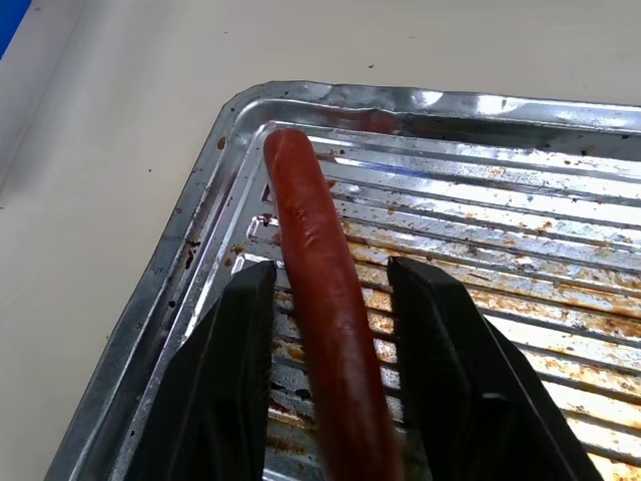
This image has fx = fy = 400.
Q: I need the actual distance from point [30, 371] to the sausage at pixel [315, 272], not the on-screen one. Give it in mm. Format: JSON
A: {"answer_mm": 89}
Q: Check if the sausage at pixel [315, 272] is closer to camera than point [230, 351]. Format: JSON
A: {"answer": false}
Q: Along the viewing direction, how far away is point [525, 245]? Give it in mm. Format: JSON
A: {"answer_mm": 109}
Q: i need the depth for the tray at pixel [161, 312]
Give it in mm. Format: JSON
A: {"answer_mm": 110}
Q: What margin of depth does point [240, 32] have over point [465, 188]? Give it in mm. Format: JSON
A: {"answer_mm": 53}
